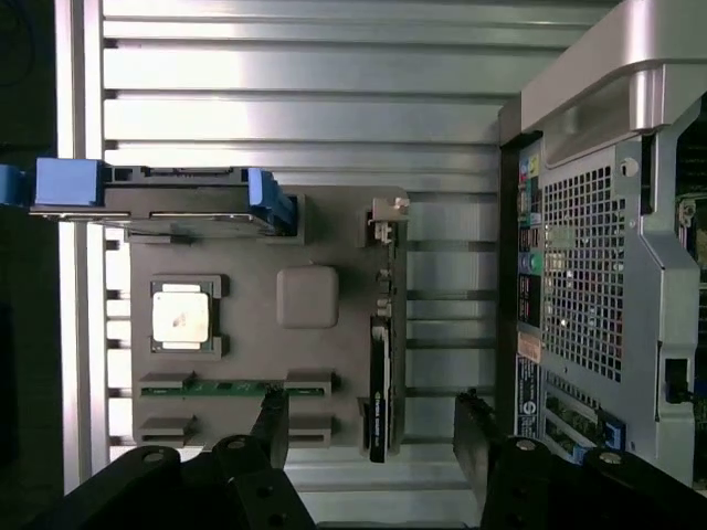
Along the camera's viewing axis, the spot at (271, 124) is 34.8 centimeters out.
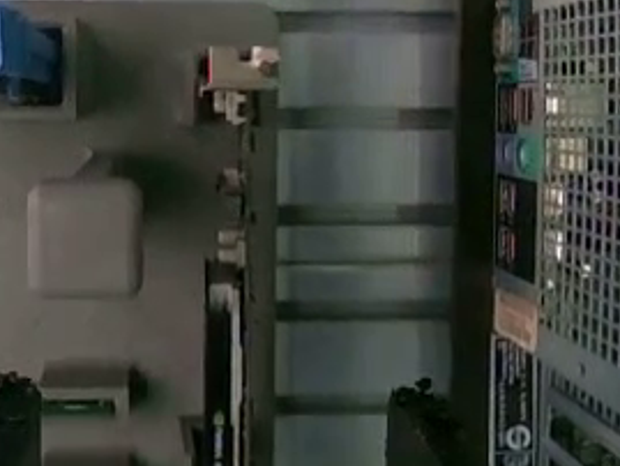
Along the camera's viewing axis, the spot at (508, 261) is 36.8 centimeters out.
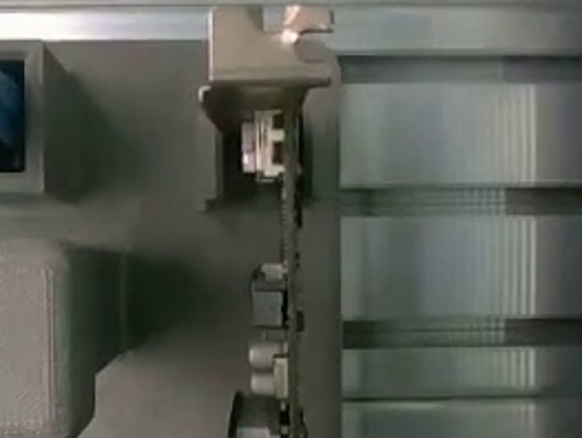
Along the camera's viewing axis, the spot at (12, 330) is 11.3 centimeters out.
